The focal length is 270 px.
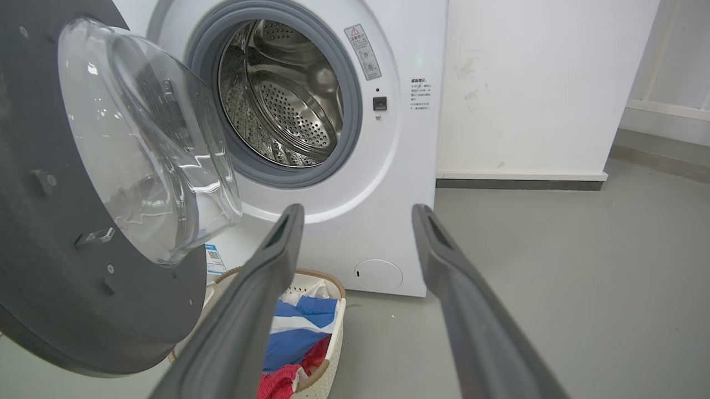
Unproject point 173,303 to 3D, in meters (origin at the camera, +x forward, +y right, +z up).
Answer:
(0.281, -0.184, -0.110)

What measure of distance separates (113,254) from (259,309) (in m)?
0.22

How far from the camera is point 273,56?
0.82 m

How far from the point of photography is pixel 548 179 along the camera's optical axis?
40.68 inches

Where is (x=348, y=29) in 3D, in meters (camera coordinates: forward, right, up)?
(0.411, -0.006, 0.252)

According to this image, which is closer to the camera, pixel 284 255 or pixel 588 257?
pixel 284 255

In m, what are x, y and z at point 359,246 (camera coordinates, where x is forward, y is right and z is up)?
(0.609, 0.015, -0.108)

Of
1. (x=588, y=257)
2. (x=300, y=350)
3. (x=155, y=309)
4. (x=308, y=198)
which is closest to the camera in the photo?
(x=155, y=309)

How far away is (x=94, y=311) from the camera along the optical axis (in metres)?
0.19

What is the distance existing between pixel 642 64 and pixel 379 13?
1351mm

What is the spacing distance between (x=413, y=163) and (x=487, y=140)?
68.7cm

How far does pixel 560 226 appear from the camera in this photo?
2.835 feet

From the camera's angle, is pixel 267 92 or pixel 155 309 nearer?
pixel 155 309

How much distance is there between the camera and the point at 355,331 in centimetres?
63.0

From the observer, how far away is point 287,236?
0.319 feet

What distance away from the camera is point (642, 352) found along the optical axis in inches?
20.29

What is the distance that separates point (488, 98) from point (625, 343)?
76.6 cm

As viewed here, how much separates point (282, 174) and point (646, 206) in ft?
3.91

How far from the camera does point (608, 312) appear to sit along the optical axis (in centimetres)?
59.8

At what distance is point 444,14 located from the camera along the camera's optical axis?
360 millimetres

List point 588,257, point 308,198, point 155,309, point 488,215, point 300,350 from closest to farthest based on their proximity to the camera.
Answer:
point 155,309 → point 300,350 → point 308,198 → point 588,257 → point 488,215

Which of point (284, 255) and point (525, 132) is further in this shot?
point (525, 132)

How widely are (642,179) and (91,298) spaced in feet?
5.19
